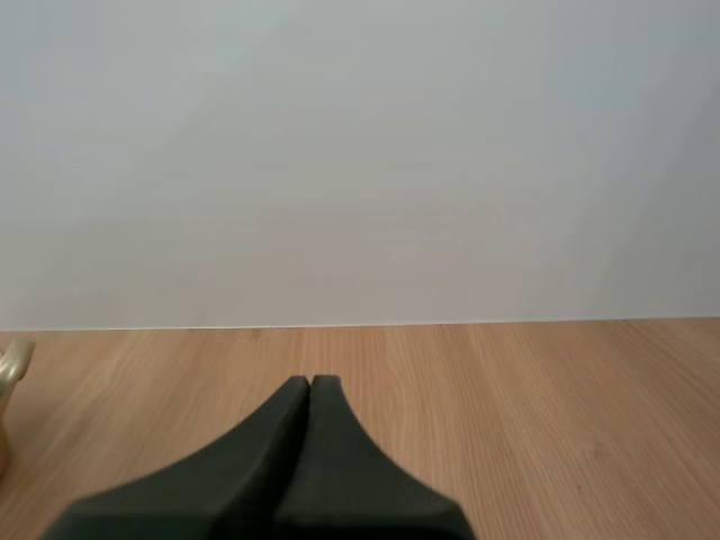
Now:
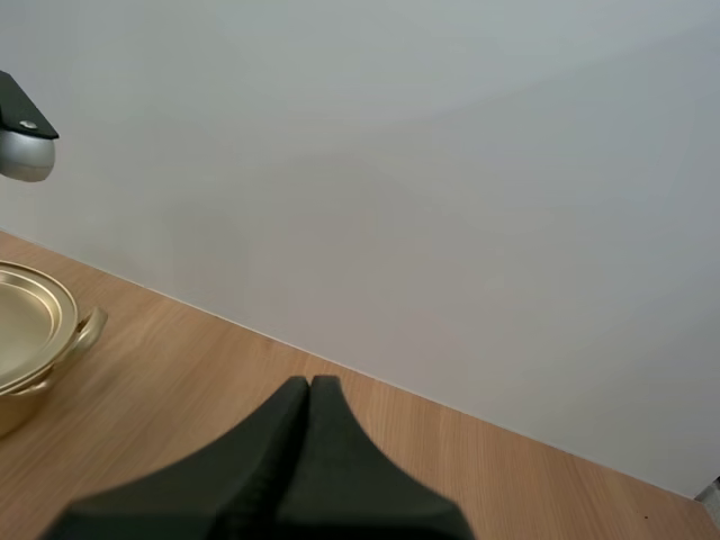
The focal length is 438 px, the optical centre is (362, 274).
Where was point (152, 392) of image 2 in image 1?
[135, 422]
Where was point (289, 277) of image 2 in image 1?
[246, 249]
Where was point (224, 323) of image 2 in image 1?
[201, 332]
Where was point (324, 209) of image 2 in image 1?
[249, 154]
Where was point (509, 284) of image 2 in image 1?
[478, 151]
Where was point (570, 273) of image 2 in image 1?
[538, 109]
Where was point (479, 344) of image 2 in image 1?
[477, 236]
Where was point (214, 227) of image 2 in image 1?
[145, 228]
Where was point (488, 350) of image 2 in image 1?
[489, 238]
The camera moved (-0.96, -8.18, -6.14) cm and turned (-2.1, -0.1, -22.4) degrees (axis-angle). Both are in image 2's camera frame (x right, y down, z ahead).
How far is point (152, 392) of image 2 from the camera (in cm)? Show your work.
Same point in image 1: (135, 422)
Lens distortion: small
Corrected for the turn = (135, 422) rotated by (2.1, 0.1, 22.4) degrees = (102, 308)
Parallax in y = 308 - 392 = -84 px
Pixels from centre = 308 - 274 = 34 px
Depth = (focal length * move down - pixels from centre * move ahead) / parallax = (438 * (-8.18) - 34 * (-6.14)) / (-84) = (-3582.84 - (-208.76)) / (-84) = -3374.08 / (-84) = 40.2 cm
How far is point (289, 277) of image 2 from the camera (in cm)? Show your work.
Same point in image 1: (246, 249)
Lens distortion: small
Corrected for the turn = (246, 249) rotated by (2.1, 0.1, 22.4) degrees = (268, 191)
Parallax in y = 191 - 277 = -86 px
Pixels from centre = 191 - 274 = -83 px
Depth = (focal length * move down - pixels from centre * move ahead) / parallax = (438 * (-8.18) - (-83) * (-6.14)) / (-86) = (-3582.84 - 509.62) / (-86) = -4092.46 / (-86) = 47.6 cm
